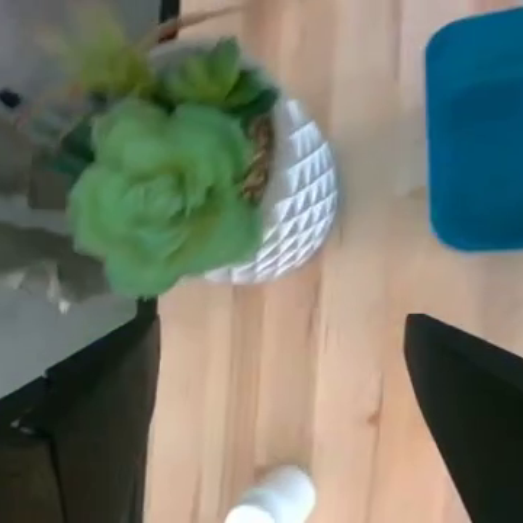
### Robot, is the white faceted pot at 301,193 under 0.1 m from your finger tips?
No

